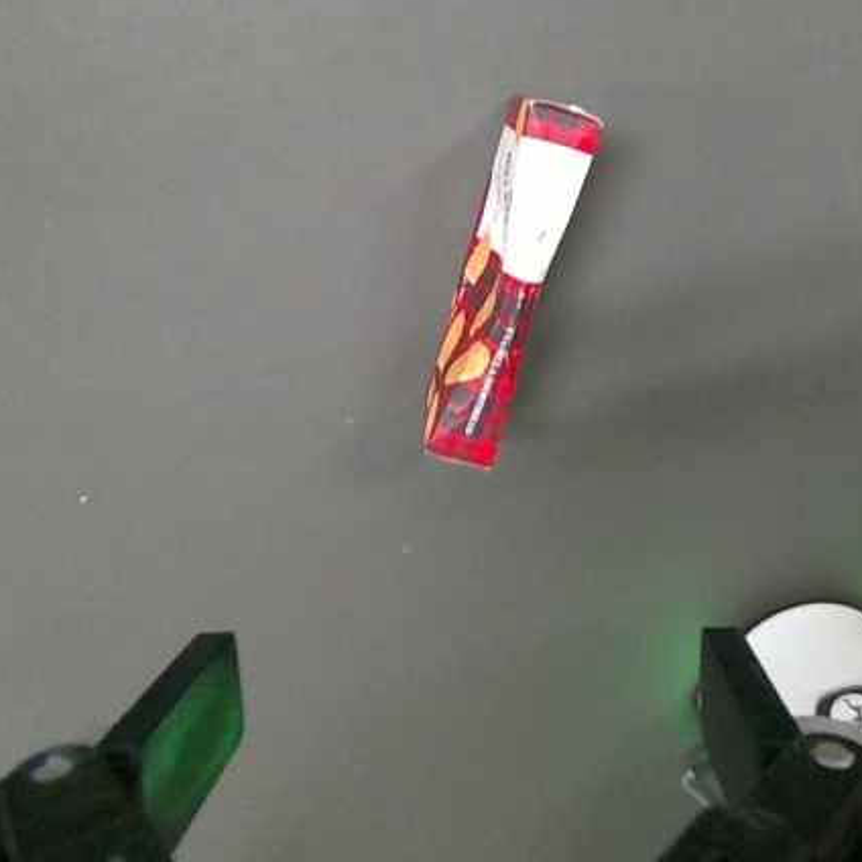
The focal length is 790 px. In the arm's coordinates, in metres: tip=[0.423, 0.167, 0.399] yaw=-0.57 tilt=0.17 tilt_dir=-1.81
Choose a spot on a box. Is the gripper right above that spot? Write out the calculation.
Box: at (511, 283)
Going straight down, the gripper lands at: (467, 286)
Offset right in the picture ≈ 0.025 m
Offset up in the picture ≈ 0.017 m
Picture right, in the arm's axes = (cos(yaw), sin(yaw)) = (cos(-0.57), sin(-0.57)) = (0.842, -0.540)
Picture up, in the arm's axes = (-sin(yaw), cos(yaw)) = (0.540, 0.842)
Move = offset right × picture right + offset up × picture up = 0.025 × (0.842, -0.540) + 0.017 × (0.540, 0.842) = (0.030, 0.001) m
New position = tip + move = (0.423, 0.167) + (0.030, 0.001) = (0.453, 0.168) m
Length of the move = √(0.030² + 0.001²) = 0.030 m
Lined up (within 0.02 m)? 0.030 ≥ 0.02, so no
